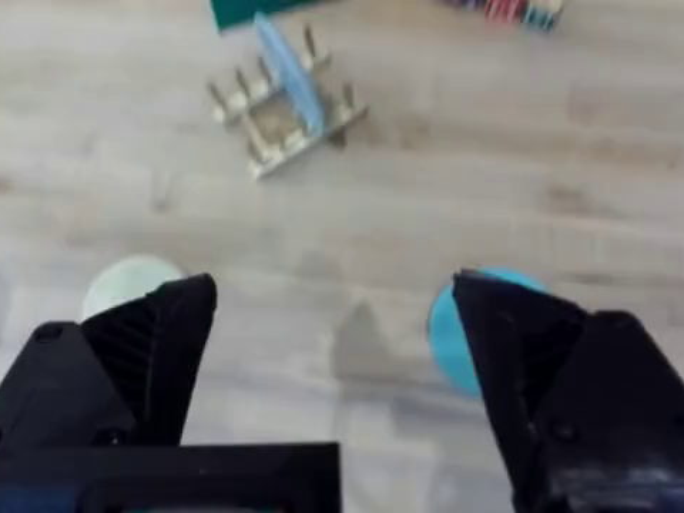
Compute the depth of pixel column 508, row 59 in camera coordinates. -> 50.6cm.
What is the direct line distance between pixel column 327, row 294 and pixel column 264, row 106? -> 19.8cm.
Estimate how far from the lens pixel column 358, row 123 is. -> 50.7cm.
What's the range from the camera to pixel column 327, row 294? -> 48.4cm.
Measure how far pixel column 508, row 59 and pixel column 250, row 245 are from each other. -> 30.8cm.
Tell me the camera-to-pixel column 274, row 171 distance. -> 50.6cm.
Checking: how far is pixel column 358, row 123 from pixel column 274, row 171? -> 9.5cm.
